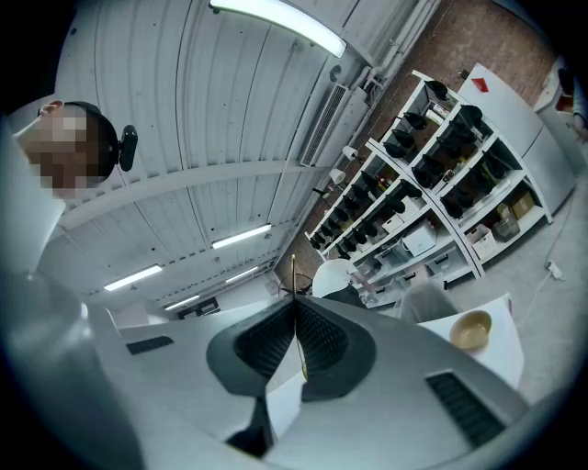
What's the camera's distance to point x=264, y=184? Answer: 255.1 centimetres or so.
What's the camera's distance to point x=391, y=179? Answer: 183.2 centimetres or so.
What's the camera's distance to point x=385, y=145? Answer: 130.4 centimetres or so.
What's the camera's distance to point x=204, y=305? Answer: 497.9 centimetres or so.
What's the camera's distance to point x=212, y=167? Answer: 160.2 centimetres or so.
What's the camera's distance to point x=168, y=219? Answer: 179.0 centimetres or so.
